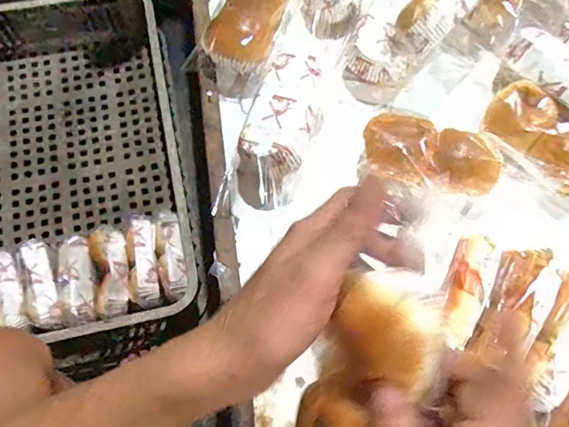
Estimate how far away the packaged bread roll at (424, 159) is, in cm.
48.9
